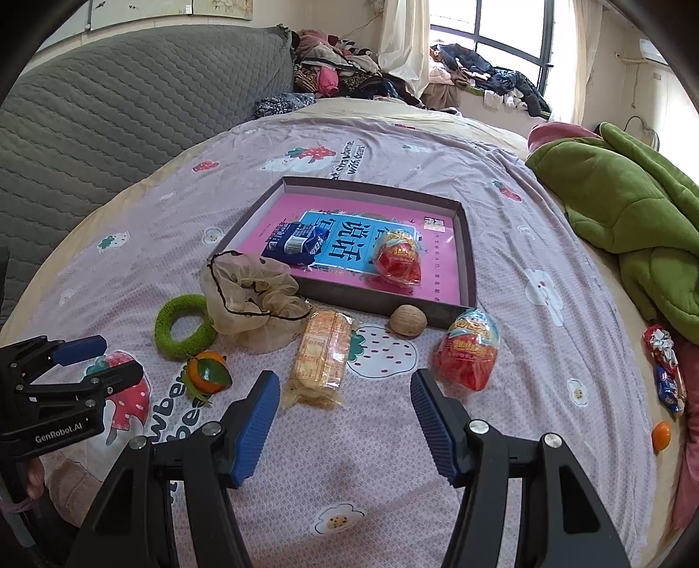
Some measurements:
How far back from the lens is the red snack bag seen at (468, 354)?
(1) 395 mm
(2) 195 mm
(2) 195 mm
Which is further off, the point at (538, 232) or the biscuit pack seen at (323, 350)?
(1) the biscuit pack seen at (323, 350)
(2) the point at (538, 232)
(2) the point at (538, 232)
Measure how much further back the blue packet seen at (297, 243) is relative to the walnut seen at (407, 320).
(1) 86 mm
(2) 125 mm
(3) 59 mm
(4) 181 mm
(3) 59 mm
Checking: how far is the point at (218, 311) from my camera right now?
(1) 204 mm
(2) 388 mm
(1) 204 mm
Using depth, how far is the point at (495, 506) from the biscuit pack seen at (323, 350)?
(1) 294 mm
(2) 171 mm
(2) 171 mm
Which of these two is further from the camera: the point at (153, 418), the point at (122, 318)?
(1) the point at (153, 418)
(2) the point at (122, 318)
(2) the point at (122, 318)
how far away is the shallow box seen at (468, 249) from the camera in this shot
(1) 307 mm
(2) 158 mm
(1) 307 mm
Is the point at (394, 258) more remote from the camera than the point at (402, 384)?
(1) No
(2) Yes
(2) Yes
